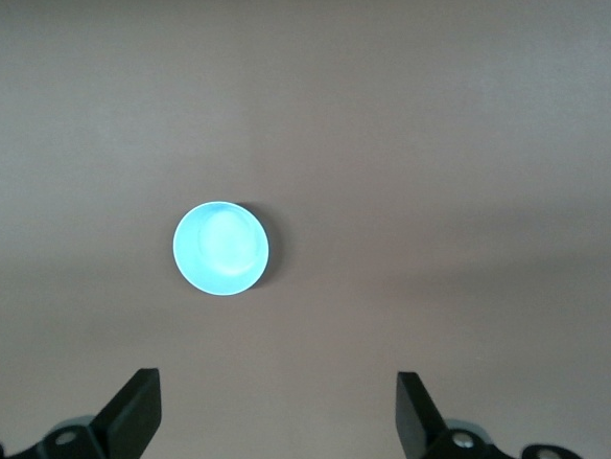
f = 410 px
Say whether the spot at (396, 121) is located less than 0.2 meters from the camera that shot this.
Nope
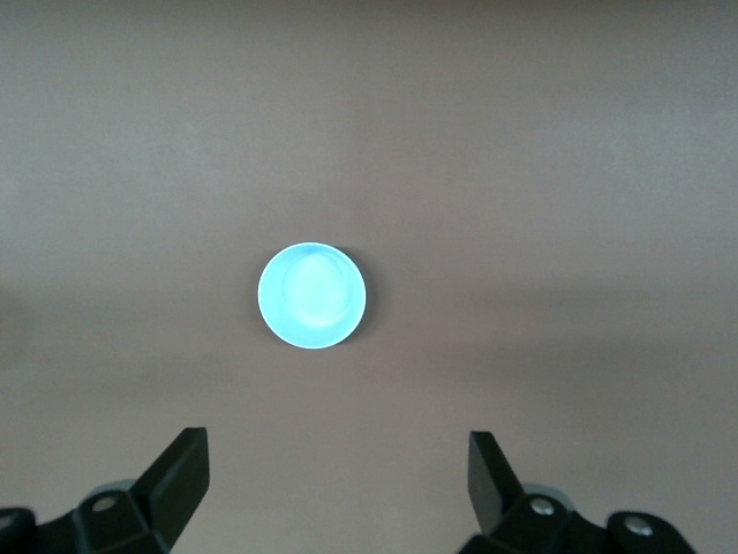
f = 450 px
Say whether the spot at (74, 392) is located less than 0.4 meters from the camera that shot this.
Nope
